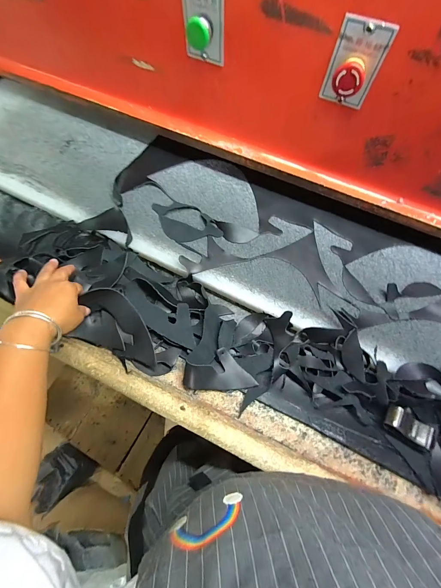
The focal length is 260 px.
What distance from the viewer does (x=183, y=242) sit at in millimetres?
520

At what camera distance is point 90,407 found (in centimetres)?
124.6

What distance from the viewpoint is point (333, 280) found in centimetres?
49.5

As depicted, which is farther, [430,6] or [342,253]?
[342,253]

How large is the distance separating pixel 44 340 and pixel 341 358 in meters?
0.454

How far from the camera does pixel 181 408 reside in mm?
408

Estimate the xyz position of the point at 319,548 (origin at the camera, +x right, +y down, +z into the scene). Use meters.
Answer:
(0.066, 0.169, 0.174)

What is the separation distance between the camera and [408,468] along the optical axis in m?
0.404

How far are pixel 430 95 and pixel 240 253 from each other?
335 mm

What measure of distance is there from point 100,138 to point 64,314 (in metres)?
0.458

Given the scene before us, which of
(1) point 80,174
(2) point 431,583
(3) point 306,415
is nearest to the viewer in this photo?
(2) point 431,583

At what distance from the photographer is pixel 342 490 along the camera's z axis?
242mm

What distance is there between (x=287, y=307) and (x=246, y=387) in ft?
0.524

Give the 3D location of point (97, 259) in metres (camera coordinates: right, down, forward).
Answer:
(-0.255, -0.072, 0.541)

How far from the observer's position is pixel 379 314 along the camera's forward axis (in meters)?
0.475

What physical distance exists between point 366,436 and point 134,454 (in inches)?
43.16

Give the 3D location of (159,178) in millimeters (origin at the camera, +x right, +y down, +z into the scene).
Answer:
(-131, -250, 565)

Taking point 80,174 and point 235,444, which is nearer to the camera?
point 235,444

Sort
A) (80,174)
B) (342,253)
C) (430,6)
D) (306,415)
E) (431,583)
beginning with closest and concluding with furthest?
(431,583)
(430,6)
(306,415)
(342,253)
(80,174)

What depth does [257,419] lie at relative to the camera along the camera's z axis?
0.437m

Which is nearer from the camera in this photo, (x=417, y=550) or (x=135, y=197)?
(x=417, y=550)

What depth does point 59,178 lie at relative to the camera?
565 millimetres

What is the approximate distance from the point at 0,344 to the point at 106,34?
0.521 m
